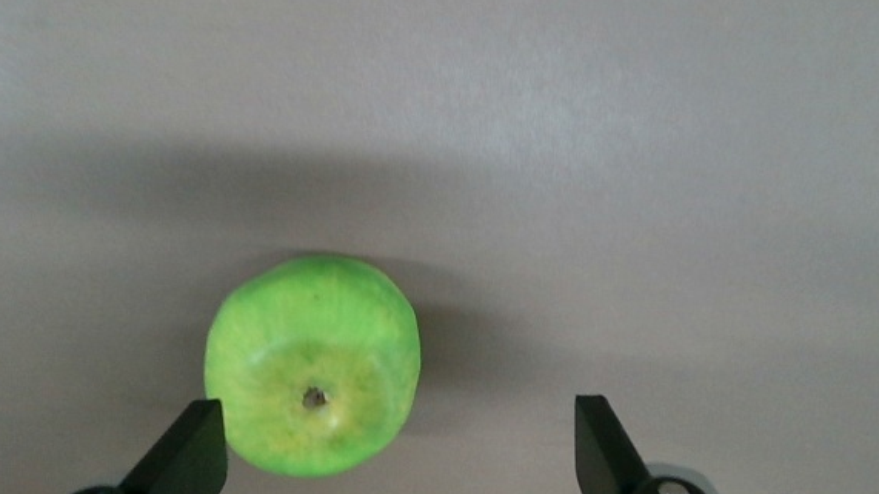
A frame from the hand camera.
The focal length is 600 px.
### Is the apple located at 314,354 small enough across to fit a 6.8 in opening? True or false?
True.

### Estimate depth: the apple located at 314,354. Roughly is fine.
Depth: 19 cm.

